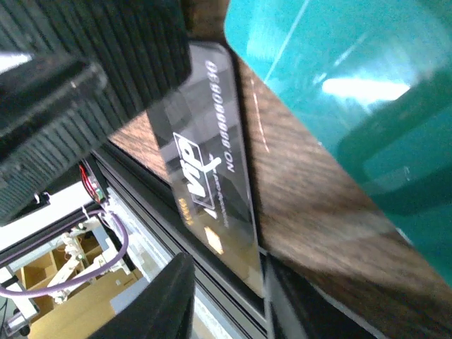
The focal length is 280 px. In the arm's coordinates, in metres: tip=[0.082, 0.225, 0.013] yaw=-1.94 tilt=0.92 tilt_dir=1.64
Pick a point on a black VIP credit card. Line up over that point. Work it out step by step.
Black VIP credit card: at (195, 123)
Where the gripper would land: (243, 257)
Gap right in the picture ≈ -0.021 m
Gap up in the picture ≈ 0.046 m
Picture right, in the arm's axes = (cos(yaw), sin(yaw)) = (cos(-1.94), sin(-1.94)) = (-0.361, -0.933)
Picture up, in the arm's axes = (-sin(yaw), cos(yaw)) = (0.933, -0.361)
Move = gap right · picture right + gap up · picture up = -0.021 · (-0.361, -0.933) + 0.046 · (0.933, -0.361) = (0.050, 0.003) m
Goal = tip + move = (0.082, 0.225) + (0.050, 0.003) = (0.132, 0.228) m
Length of the move = √(0.050² + 0.003²) = 0.050 m
Lined up before moving (within 0.02 m)? 0.050 ≥ 0.02, so no
